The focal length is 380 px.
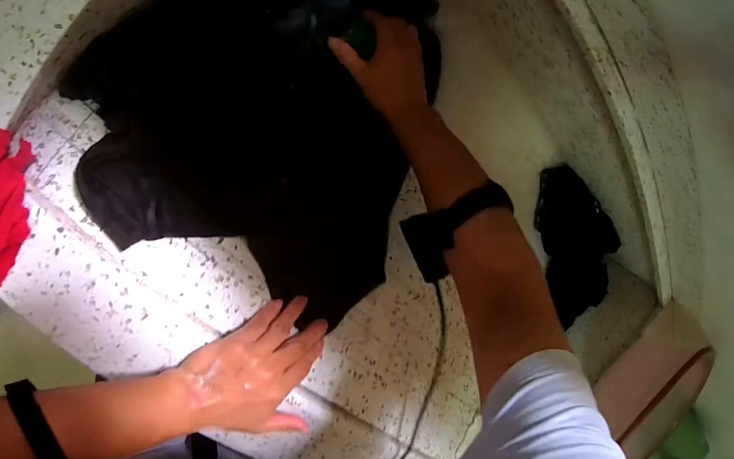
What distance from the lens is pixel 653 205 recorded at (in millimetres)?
394

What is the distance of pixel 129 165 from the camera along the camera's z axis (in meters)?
0.264

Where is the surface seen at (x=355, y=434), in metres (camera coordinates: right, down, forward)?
(-0.006, 0.226, 0.380)

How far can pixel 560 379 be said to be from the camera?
0.214m

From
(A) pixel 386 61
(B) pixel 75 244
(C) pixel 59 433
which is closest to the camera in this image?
(C) pixel 59 433

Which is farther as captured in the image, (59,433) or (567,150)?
(567,150)

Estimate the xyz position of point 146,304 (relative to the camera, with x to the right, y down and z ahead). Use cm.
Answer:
(-17.4, 6.0, 26.4)

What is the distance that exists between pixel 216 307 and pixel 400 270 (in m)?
0.214

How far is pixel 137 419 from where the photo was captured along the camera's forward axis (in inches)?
8.61

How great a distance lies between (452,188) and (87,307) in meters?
0.335

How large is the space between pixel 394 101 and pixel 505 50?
0.220 meters

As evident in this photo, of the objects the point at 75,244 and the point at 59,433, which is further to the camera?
the point at 75,244

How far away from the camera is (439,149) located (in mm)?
344

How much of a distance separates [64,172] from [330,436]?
371 mm

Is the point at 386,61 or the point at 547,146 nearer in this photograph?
the point at 386,61

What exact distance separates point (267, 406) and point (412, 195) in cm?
28.5

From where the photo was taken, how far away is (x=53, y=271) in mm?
226

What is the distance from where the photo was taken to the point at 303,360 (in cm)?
33.2

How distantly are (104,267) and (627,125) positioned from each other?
1.705 ft

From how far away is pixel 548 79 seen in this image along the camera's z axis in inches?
16.73

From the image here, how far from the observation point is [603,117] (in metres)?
0.386

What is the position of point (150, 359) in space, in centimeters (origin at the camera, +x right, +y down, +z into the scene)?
(-18.5, 11.4, 28.0)

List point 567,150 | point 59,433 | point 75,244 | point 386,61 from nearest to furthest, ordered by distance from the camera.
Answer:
1. point 59,433
2. point 75,244
3. point 386,61
4. point 567,150
